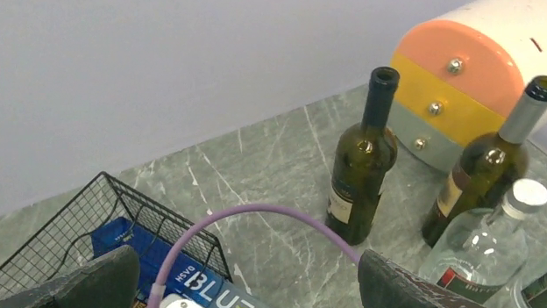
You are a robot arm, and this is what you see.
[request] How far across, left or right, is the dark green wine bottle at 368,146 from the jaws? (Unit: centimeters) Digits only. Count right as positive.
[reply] +12.8
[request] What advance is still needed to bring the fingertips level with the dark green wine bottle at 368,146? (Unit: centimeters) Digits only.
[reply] 25.8
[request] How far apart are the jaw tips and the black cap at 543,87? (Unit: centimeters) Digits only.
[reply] 37.9
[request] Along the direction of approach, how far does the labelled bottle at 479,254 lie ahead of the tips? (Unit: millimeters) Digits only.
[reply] 155
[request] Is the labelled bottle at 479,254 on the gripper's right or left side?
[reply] right
